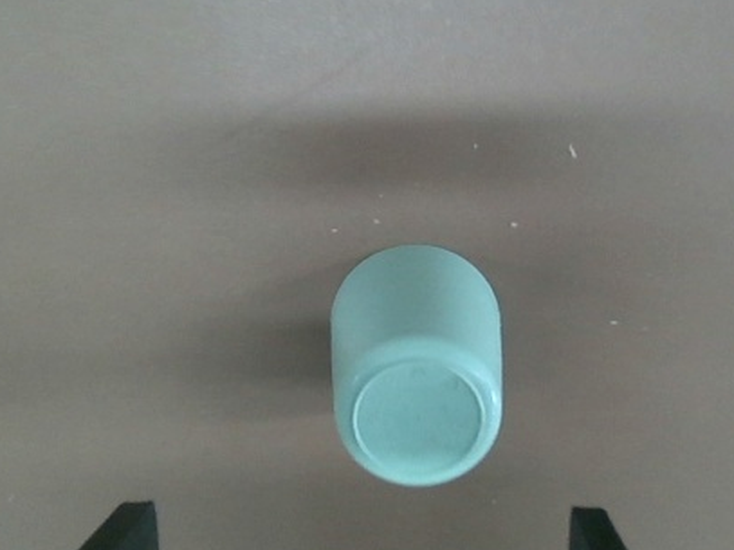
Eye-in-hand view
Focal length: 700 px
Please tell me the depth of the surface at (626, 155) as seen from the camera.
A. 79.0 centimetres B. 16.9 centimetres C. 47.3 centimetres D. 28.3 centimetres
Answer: D.
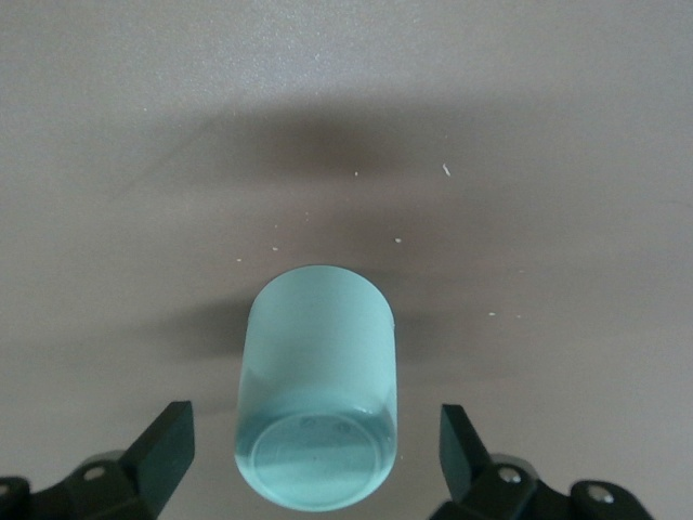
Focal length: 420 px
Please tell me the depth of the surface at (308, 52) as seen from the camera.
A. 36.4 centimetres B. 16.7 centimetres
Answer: B.
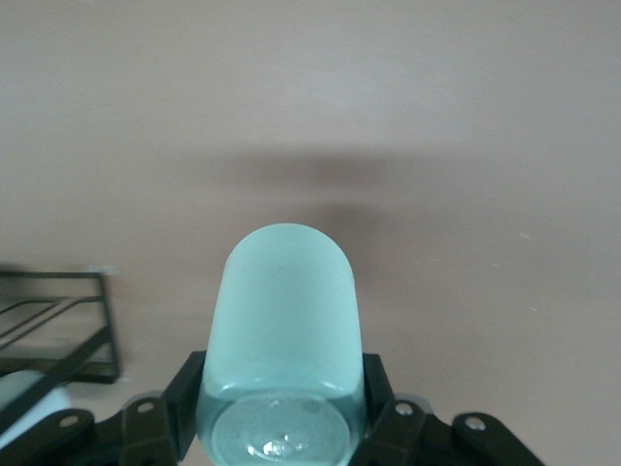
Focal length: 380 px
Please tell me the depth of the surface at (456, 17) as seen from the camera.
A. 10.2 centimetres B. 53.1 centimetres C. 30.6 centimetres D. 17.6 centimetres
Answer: C.
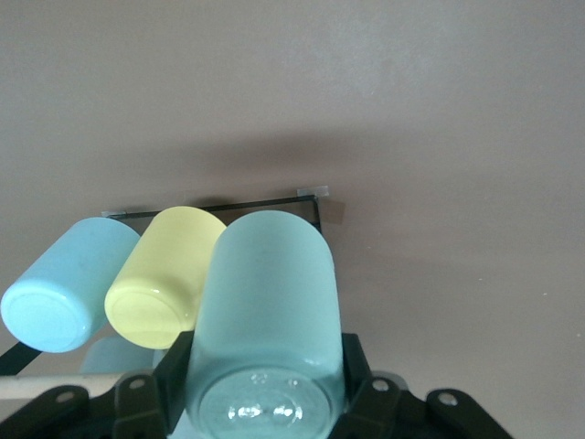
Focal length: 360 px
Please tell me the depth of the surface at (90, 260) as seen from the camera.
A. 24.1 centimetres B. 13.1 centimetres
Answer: A.
